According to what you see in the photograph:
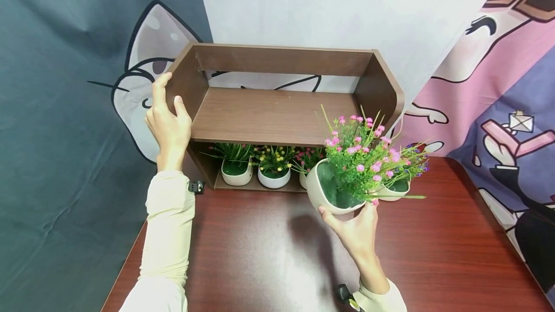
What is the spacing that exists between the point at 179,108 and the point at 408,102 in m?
0.552

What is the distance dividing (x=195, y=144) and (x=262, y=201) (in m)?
0.277

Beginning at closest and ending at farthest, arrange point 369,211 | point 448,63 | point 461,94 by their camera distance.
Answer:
point 369,211 → point 448,63 → point 461,94

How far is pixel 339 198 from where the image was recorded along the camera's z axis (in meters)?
0.350

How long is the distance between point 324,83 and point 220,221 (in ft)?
1.635

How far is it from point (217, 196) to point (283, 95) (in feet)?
1.239

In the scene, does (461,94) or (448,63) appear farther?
(461,94)

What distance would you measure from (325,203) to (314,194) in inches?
1.25

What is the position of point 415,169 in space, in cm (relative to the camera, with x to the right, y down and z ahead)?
(34.5, 3.5, 51.0)

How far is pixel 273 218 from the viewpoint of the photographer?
57.4 cm

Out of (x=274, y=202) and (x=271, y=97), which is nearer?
(x=271, y=97)

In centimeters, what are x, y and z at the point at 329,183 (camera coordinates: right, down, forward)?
(9.1, 5.2, 36.1)

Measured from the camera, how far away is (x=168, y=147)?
335 millimetres

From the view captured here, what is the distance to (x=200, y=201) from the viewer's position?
597 mm

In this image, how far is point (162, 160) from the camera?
0.338 metres

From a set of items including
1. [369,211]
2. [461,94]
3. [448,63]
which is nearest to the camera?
[369,211]

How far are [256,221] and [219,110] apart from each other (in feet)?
1.127

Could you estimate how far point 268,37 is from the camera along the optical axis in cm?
42.2

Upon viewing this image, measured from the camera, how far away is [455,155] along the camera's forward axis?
712 mm

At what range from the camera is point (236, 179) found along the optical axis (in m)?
0.592

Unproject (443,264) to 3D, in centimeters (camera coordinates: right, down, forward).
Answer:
(41.2, 30.0, 50.5)

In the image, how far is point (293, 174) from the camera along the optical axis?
2.011 ft

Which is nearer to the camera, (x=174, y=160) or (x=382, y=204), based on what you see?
(x=174, y=160)
